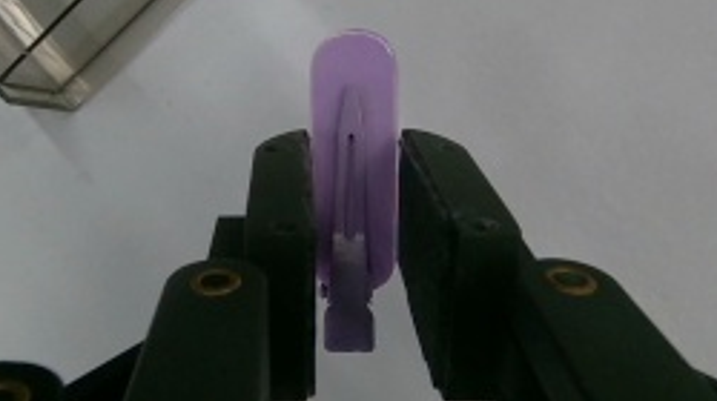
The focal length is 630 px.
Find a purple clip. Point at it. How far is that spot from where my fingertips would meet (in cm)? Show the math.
Where the fingertips would meet: at (355, 187), depth ≈ 11.2 cm
Purple clip: at (354, 144), depth ≈ 8.6 cm
Forward = object depth − fingertip depth = 8.6 − 11.2 = -2.6 cm
Right of the fingertips ≈ -0.2 cm
Down from the fingertips ≈ -0.7 cm
Total distance = √(forward² + right² + down²) = √((-2.6)² + (-0.2)² + (-0.7)²) = 2.7 cm
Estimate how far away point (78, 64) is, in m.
0.168
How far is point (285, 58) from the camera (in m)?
0.164
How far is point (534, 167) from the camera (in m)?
0.157
